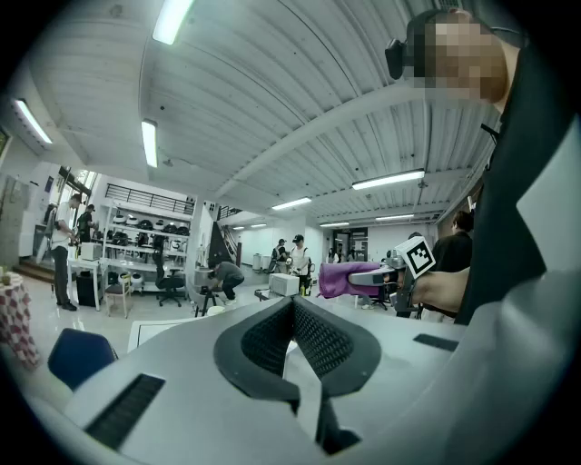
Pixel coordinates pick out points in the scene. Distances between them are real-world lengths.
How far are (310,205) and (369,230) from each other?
9.705 ft

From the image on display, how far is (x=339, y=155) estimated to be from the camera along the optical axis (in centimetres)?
221.4

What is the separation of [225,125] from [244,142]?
16.88 inches

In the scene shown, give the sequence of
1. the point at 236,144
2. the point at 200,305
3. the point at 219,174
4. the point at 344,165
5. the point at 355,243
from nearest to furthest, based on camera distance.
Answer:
1. the point at 200,305
2. the point at 236,144
3. the point at 344,165
4. the point at 219,174
5. the point at 355,243

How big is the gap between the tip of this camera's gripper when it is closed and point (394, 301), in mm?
278

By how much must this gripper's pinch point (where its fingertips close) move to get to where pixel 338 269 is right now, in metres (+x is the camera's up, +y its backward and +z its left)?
(-0.035, -0.186, -0.098)

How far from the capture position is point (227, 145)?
2.042 m

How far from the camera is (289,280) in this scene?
2.010 m

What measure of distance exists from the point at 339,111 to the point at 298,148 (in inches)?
39.24

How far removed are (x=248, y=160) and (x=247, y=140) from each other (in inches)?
22.39

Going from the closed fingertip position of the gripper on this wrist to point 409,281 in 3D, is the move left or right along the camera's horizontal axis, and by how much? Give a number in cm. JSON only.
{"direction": "right", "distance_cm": 24.5}

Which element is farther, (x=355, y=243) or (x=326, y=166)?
(x=355, y=243)

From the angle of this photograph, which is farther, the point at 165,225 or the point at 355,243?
the point at 355,243

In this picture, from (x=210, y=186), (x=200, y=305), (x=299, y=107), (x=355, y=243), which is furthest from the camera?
(x=355, y=243)

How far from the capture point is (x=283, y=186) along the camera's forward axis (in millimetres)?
3644

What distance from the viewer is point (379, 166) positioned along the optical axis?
2322 mm

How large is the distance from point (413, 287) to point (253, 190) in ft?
13.630

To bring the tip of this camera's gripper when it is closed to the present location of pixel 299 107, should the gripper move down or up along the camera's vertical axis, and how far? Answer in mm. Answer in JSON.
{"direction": "up", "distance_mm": 1578}

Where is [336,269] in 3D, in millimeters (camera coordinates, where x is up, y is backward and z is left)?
(-88, -296, -102)

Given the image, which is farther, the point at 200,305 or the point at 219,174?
the point at 219,174

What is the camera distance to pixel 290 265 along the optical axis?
2717mm

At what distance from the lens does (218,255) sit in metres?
3.878

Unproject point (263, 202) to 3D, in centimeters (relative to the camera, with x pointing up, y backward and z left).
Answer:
(103.3, -498.5, 102.9)

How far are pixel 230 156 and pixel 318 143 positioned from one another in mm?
1664

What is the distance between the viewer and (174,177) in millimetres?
2959

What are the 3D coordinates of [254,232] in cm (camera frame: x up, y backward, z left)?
(-6.9, -657.3, 179.8)

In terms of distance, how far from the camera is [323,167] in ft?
8.622
